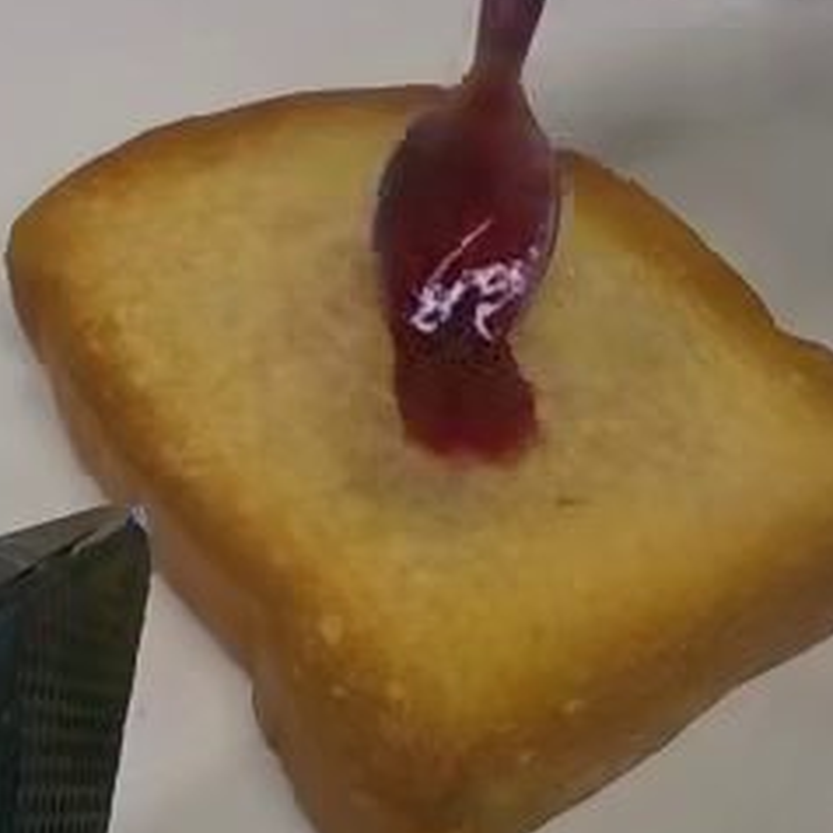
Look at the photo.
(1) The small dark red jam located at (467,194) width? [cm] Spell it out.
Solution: Two centimetres
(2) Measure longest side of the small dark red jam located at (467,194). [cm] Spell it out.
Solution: Six centimetres
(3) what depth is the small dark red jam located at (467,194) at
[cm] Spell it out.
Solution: Twenty centimetres
